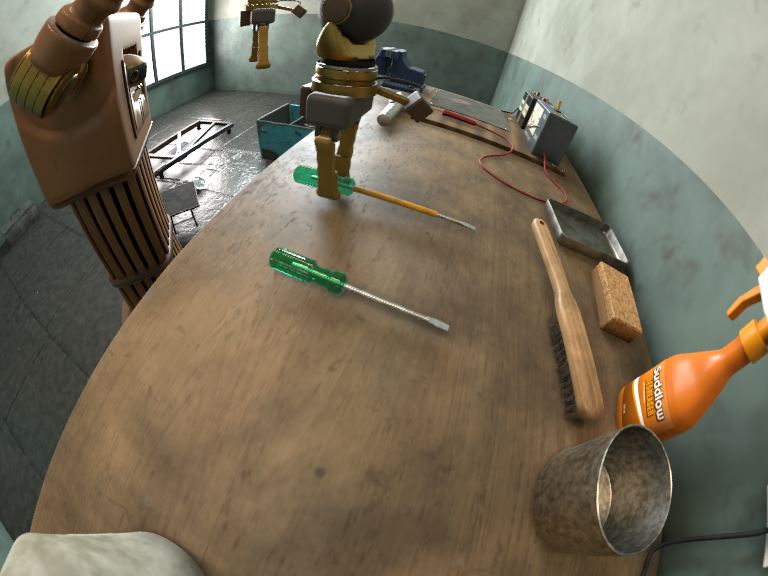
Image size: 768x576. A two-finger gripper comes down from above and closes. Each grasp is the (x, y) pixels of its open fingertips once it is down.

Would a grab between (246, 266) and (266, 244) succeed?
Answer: No

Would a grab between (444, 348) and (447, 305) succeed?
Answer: No

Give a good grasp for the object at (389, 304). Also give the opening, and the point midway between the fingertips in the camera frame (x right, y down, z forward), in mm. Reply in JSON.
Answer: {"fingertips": [[347, 309], [362, 281]], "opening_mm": 35, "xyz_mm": [-27, 7, 272]}

